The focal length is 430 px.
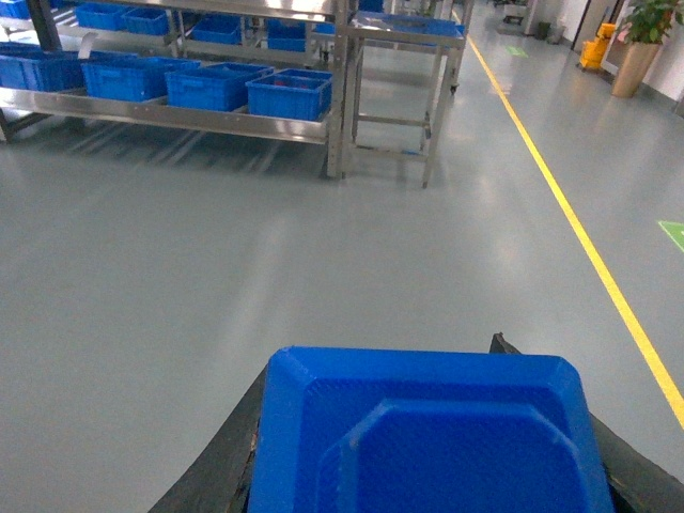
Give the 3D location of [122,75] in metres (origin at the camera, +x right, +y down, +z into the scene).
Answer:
(-1.144, -0.967, 2.142)

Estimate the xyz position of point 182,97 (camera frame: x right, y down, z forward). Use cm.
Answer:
(-85.4, -86.4, 216.8)

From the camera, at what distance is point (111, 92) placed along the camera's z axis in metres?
2.176

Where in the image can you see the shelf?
(171,115)

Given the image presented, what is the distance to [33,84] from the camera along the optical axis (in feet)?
6.981

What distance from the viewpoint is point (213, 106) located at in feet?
7.107

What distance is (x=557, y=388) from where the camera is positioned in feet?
0.217

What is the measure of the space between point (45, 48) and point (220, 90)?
4.760ft

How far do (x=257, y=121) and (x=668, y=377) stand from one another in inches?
79.29

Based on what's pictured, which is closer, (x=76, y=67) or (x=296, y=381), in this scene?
(x=296, y=381)

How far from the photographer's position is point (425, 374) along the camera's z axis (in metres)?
0.065

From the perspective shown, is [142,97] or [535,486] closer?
[535,486]

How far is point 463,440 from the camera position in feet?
0.197

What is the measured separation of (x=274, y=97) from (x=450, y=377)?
2.221 metres

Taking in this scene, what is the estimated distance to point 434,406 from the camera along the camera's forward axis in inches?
2.40

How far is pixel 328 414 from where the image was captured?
0.203 feet
